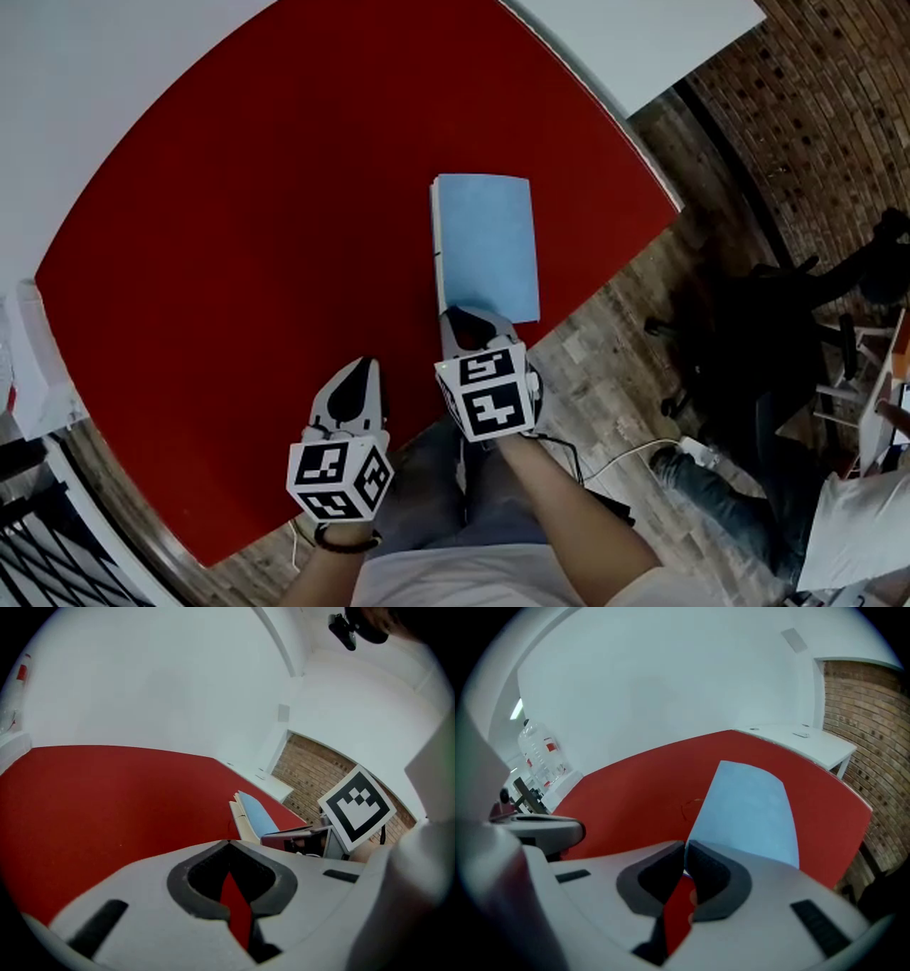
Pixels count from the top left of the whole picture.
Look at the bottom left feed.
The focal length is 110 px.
Q1. Tell me the distance from the viewpoint to the surface at (223, 755). Report lengths in cm. Leave out the unit.
A1. 93.0

Q2. Can you see whether the surface at (273, 754) or the surface at (139, 819) is farther from the camera?
A2. surface at (273, 754)

Q3. Camera distance of the surface at (197, 823)? Report lengths in cm. Leave out the unit.
A3. 23.5

Q4. Tell me the distance between the camera and the surface at (198, 727). Report lengths in cm. Leave out the unit.
A4. 63.6

Q5. Could you check which is nearer to the camera, the surface at (173, 762) or the surface at (283, 717)?
A5. surface at (173, 762)

Q6. Straight-line distance, the surface at (139, 819) to the surface at (198, 727)? Report lengths in cm. Leave out the unit.
A6. 65.3

